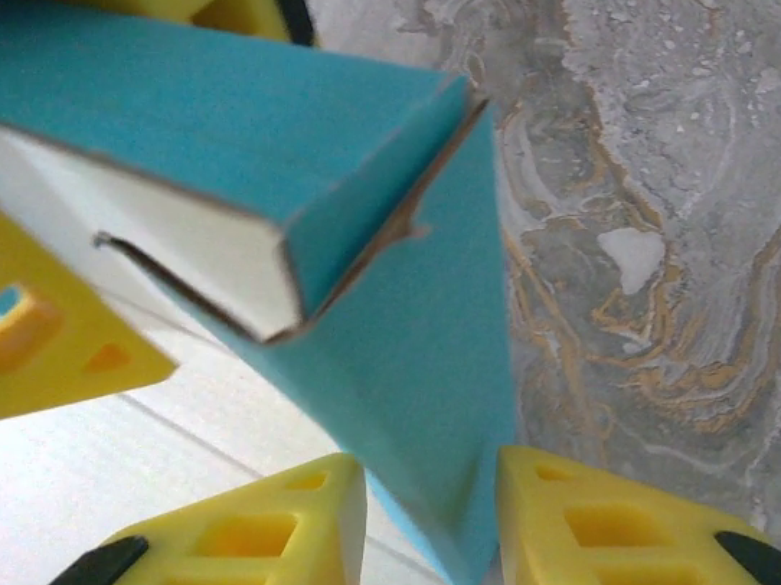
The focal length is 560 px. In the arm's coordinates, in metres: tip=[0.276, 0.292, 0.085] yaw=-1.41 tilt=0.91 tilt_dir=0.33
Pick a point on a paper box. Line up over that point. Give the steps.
Paper box: at (300, 192)
Going straight down, the gripper lands at: (431, 474)
Gap right in the image ≈ 0.004 m
Gap up in the image ≈ 0.014 m
Image right, in the arm's axes = (cos(yaw), sin(yaw)) = (cos(-1.41), sin(-1.41)) = (0.160, -0.987)
Image up, in the arm's axes = (-sin(yaw), cos(yaw)) = (0.987, 0.160)
Move = gap right × image right + gap up × image up = 0.004 × (0.160, -0.987) + 0.014 × (0.987, 0.160) = (0.014, -0.002) m
Goal = tip + move = (0.276, 0.292) + (0.014, -0.002) = (0.290, 0.290) m
Distance to move = √(0.014² + (-0.002)²) = 0.014 m
Lined up to begin with (within 0.02 m)? 0.014 < 0.02, so yes
